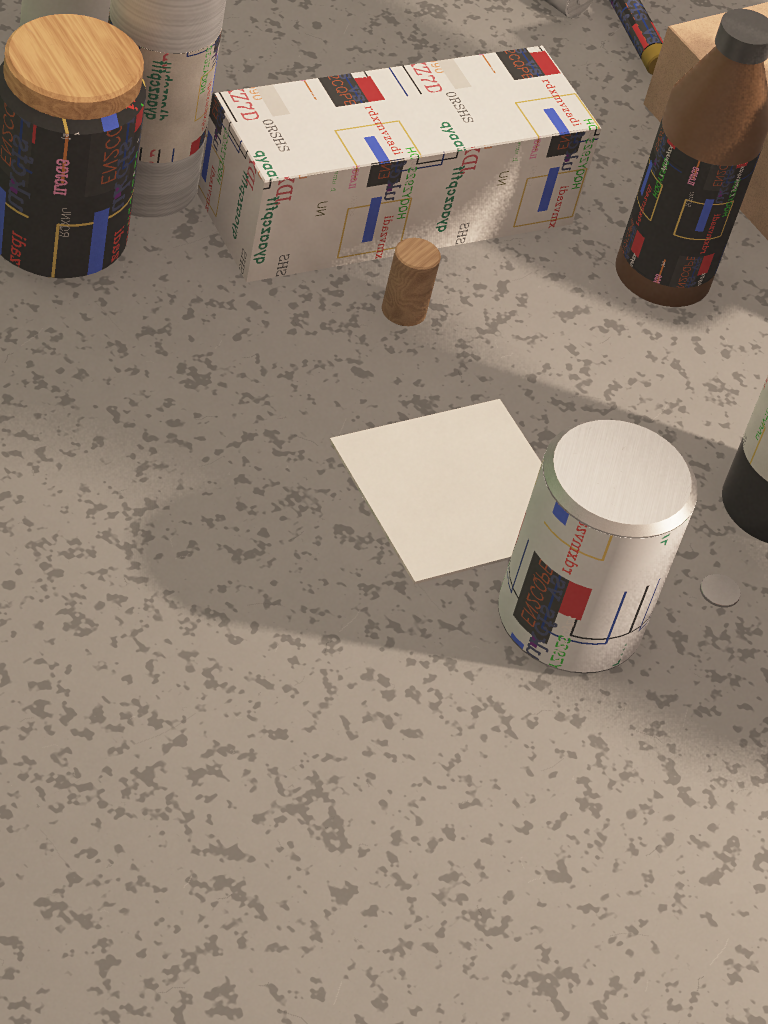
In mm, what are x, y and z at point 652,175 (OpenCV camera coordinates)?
(147, -184, 1353)

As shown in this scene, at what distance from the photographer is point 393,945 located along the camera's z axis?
42.77 inches

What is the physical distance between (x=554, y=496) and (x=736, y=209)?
29.8 centimetres

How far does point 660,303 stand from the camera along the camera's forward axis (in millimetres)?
1398

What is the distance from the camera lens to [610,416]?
1332mm

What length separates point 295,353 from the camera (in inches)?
52.06

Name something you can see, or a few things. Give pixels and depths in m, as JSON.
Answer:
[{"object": "cylinder", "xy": [411, 281], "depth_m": 1.326}, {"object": "can", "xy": [596, 545], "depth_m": 1.135}]

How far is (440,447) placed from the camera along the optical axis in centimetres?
129.1

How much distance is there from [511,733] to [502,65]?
0.42 m

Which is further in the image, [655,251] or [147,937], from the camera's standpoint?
[655,251]

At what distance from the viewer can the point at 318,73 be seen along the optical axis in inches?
58.47

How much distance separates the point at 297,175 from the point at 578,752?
0.35 meters

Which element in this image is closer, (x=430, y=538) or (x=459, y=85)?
(x=430, y=538)

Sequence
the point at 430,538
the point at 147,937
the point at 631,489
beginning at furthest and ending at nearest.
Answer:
the point at 430,538 > the point at 631,489 > the point at 147,937

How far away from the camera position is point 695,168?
132.7 centimetres

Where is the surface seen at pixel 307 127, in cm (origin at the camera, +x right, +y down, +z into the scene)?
(-4.1, -20.8, 133.4)

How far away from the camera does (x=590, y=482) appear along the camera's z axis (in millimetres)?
1141

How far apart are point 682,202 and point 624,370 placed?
0.317 feet
